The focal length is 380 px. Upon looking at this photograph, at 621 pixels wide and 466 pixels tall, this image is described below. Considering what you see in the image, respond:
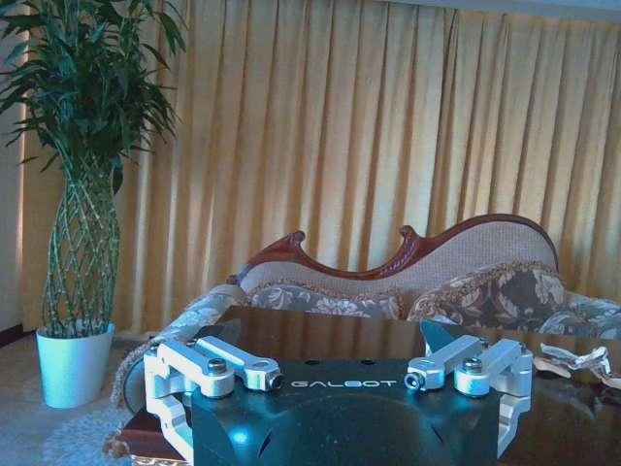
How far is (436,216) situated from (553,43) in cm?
134.7

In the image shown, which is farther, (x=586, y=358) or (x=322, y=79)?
(x=322, y=79)

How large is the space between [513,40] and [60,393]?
3.27 m

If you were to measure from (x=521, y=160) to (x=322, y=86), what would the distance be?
4.591 feet

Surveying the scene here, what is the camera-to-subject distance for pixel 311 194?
8.169 feet

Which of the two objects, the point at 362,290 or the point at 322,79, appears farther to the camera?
the point at 322,79

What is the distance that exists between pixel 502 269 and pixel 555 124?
54.31 inches

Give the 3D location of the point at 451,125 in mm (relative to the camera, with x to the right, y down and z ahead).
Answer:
(914, -729, 2488)

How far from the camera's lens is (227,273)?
253.3 cm

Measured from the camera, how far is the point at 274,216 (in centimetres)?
249.9

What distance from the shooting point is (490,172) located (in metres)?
2.52

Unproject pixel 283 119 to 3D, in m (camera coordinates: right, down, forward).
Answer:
(-0.179, -0.754, 2.451)

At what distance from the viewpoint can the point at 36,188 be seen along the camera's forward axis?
96.17 inches

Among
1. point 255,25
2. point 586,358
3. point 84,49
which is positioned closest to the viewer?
point 586,358

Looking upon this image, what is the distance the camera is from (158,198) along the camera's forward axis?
8.111 ft

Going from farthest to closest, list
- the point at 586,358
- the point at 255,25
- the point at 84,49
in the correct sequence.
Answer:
the point at 255,25
the point at 84,49
the point at 586,358

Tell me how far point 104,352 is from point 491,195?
2.47 m

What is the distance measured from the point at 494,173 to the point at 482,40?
859mm

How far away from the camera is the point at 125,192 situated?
2462mm

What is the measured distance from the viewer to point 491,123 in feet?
8.20

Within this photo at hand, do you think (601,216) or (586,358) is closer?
(586,358)

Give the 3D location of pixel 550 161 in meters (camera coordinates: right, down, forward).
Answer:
(1.585, -0.502, 2.516)

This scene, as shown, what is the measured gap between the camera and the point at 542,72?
2.48 m
